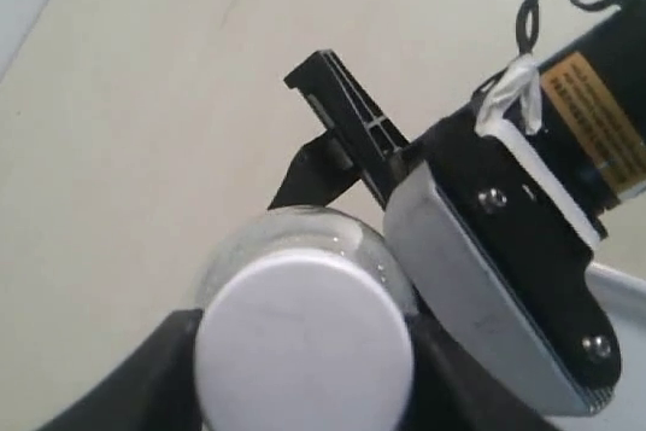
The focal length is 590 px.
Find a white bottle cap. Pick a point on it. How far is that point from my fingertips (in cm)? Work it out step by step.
Where the fingertips would meet: at (309, 356), depth ≈ 12.0 cm
White bottle cap: at (304, 362), depth ≈ 9.6 cm
Forward = object depth - fingertip depth = 9.6 - 12.0 = -2.4 cm
Right of the fingertips ≈ -0.1 cm
Down from the fingertips ≈ -0.5 cm
Straight-line distance = √(forward² + right² + down²) = √((-2.4)² + (-0.1)² + (-0.5)²) = 2.5 cm
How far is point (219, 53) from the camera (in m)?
0.41
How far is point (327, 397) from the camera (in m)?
0.08
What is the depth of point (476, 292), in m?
0.16
